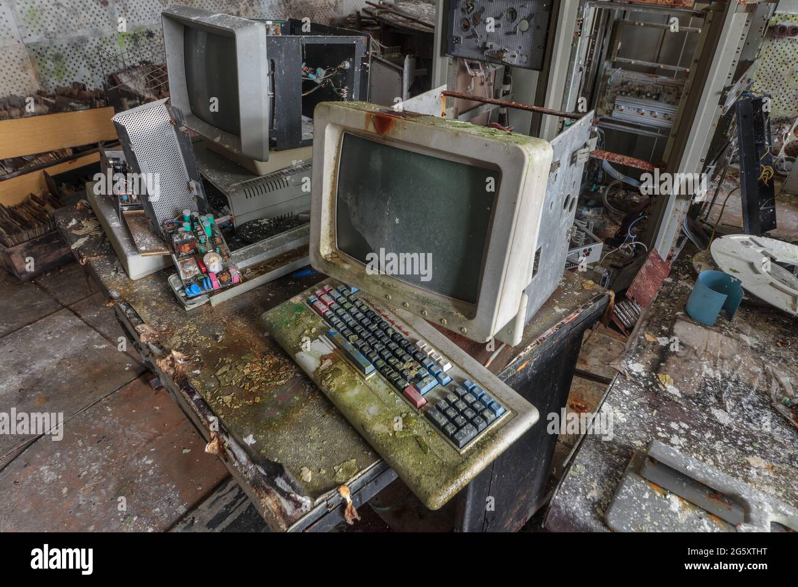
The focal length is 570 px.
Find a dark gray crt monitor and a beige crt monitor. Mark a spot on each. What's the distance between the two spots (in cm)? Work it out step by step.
Dark gray crt monitor: at (220, 77), depth ≈ 133.8 cm
Beige crt monitor: at (428, 212), depth ≈ 91.9 cm
Gap across the image ≈ 59.8 cm
Depth gap = 133.8 - 91.9 = 41.9 cm
Total distance = sqrt(gap across the image^2 + depth gap^2) = sqrt(59.8^2 + 41.9^2) = 73.0 cm
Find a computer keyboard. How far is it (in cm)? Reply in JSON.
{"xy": [401, 387], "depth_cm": 90.0}
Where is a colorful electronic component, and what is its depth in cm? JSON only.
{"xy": [199, 253], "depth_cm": 115.8}
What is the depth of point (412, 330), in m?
0.990
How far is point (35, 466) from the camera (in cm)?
154.7
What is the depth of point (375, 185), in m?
0.961
